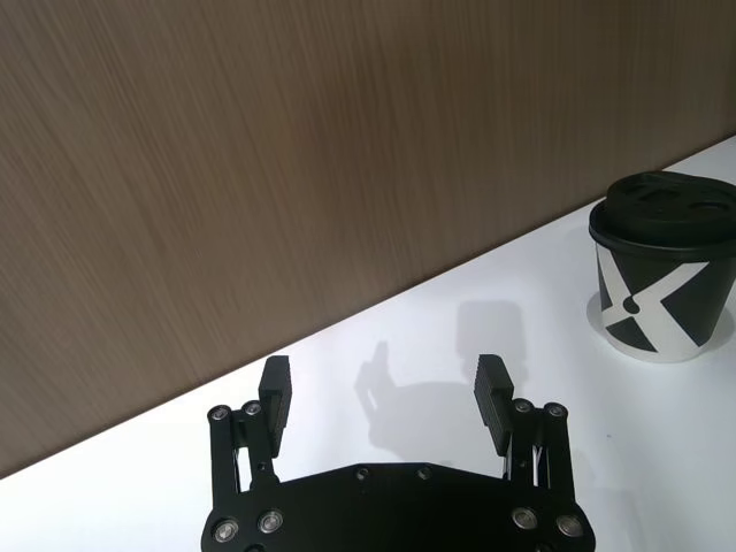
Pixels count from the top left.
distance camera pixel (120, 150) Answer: 292 millimetres
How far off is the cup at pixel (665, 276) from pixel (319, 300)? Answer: 264 millimetres
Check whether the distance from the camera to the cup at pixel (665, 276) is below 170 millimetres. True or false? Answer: false
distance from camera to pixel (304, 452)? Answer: 290 millimetres
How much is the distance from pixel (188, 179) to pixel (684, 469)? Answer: 342 millimetres
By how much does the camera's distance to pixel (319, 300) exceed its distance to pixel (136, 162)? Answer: 111 millimetres
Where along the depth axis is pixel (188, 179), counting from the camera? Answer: 317 millimetres
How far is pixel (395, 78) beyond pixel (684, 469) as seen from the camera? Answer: 132 millimetres
